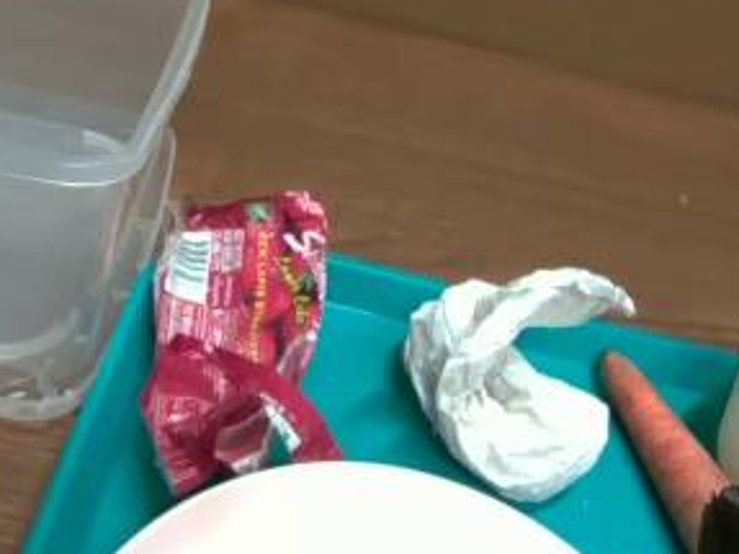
further back: the spot at (457, 220) or the spot at (578, 483) - the spot at (457, 220)
real distance the spot at (665, 470) to the spot at (457, 220) - 16.8 cm
more remote of the spot at (665, 470) and the spot at (652, 374) - the spot at (652, 374)
